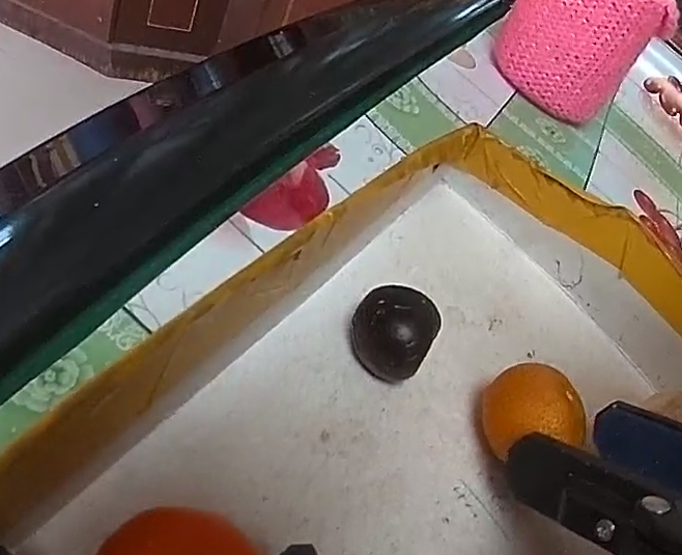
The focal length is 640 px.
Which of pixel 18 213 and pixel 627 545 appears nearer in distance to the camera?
pixel 627 545

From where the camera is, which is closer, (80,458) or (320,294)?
(80,458)

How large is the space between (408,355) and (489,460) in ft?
0.136

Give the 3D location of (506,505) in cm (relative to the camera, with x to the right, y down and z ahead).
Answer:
(5.0, 6.1, 17.0)

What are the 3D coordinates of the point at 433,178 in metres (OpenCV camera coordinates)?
(0.035, -0.037, 0.234)

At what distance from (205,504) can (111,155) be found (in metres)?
0.111

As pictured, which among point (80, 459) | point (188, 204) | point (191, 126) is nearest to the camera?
point (80, 459)

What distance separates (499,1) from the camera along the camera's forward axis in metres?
0.443

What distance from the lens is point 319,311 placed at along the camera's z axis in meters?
0.181

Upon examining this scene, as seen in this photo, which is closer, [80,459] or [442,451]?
[80,459]

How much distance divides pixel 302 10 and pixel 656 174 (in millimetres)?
1049

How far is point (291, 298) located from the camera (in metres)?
0.168

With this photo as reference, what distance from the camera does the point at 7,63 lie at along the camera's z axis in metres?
1.308

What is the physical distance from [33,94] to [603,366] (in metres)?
1.363

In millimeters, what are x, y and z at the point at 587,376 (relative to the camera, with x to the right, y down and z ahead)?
(92, 31, 221)

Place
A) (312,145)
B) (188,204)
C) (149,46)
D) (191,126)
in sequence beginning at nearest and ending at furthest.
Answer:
(188,204) < (191,126) < (312,145) < (149,46)

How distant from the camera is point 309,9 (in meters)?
1.271

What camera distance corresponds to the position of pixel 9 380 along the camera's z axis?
12.9cm

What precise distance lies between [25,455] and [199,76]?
190 mm

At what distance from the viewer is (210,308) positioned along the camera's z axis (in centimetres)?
12.3

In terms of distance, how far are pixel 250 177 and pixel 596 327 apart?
0.475 feet

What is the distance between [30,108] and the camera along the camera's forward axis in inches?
48.57

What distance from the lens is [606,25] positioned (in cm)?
30.6
